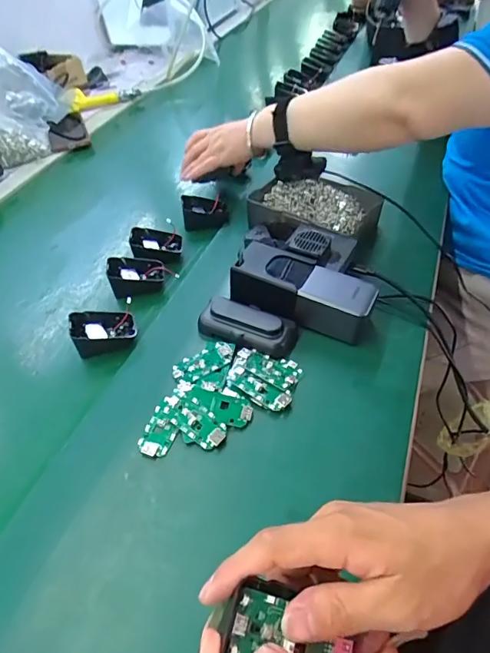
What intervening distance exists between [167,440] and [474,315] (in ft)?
1.689

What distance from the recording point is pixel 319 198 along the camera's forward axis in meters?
0.634

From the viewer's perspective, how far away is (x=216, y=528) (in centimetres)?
36.5

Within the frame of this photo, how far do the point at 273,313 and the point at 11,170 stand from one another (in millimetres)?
636

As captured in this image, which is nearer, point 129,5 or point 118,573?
point 118,573

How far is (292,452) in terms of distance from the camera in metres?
0.411

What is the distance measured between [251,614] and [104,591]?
0.537ft

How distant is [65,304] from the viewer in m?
0.572

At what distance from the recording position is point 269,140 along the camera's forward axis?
620 millimetres

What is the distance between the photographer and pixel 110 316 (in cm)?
51.4

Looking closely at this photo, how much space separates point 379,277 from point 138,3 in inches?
52.21

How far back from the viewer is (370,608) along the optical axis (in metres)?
0.220

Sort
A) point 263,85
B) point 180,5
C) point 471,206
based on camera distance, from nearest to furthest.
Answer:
1. point 471,206
2. point 180,5
3. point 263,85

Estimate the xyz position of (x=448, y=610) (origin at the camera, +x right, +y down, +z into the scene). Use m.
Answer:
(0.099, 0.138, 0.219)

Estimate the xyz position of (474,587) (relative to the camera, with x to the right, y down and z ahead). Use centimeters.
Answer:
(11.6, 13.2, 22.7)

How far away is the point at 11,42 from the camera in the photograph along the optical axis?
1.254 meters

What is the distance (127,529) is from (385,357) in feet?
0.975

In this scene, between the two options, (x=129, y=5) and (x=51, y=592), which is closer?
(x=51, y=592)

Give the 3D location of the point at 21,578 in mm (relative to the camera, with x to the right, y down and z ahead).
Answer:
(-172, 194, 346)

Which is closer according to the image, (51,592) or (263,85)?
(51,592)

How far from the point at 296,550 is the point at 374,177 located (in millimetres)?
510

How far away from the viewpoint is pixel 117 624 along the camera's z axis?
321 millimetres

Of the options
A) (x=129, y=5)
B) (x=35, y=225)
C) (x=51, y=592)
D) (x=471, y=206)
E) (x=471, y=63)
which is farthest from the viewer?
(x=129, y=5)
